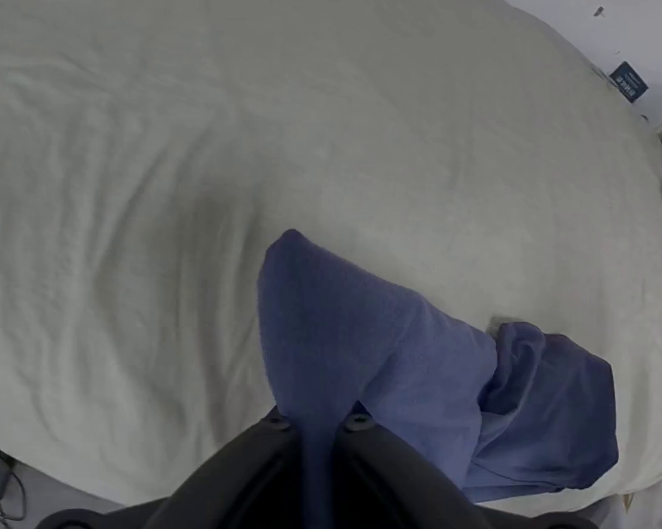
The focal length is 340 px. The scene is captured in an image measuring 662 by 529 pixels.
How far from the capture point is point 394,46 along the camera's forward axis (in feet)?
1.233

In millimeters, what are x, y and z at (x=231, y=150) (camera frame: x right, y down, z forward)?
(-80, -92, 257)

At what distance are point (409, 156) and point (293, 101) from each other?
12.4cm

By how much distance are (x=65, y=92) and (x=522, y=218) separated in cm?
49.3

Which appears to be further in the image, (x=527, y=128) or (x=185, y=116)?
(x=527, y=128)

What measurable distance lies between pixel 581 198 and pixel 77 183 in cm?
62.2

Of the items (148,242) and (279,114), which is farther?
(279,114)

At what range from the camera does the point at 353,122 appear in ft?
1.008

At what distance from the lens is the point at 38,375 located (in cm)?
16.3

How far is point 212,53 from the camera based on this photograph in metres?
0.279

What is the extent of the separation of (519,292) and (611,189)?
406 millimetres

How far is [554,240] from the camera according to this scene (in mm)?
367

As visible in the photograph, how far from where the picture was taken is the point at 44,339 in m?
0.171

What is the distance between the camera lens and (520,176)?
377mm

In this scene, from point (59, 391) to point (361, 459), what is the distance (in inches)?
8.25

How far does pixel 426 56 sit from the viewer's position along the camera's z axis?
39.2cm

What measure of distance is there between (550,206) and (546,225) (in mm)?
38

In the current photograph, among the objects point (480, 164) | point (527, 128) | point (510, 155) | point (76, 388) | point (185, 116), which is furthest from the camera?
point (527, 128)

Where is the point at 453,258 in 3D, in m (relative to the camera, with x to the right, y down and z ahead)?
(0.113, -0.005, 0.301)

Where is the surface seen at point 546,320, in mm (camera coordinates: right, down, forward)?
(237, 64, 326)

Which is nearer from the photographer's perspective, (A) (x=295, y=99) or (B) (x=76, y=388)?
(B) (x=76, y=388)

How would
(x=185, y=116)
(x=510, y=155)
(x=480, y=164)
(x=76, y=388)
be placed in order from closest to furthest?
(x=76, y=388) < (x=185, y=116) < (x=480, y=164) < (x=510, y=155)

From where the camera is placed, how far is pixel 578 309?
0.354m
